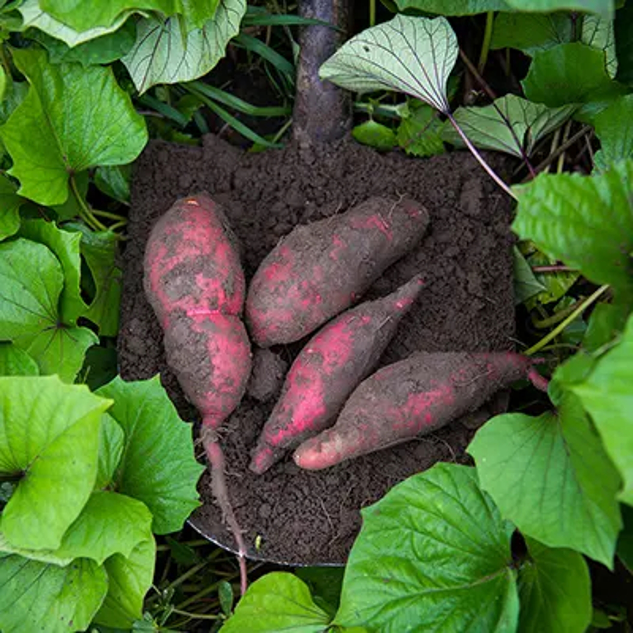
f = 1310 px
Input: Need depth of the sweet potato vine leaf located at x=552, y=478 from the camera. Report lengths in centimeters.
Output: The camera sees the sweet potato vine leaf located at x=552, y=478 at a depth of 68 cm.
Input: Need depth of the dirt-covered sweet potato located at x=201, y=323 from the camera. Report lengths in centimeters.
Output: The camera sees the dirt-covered sweet potato located at x=201, y=323 at a depth of 78 cm.
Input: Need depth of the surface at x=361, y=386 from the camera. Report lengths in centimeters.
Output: The camera sees the surface at x=361, y=386 at a depth of 79 cm.
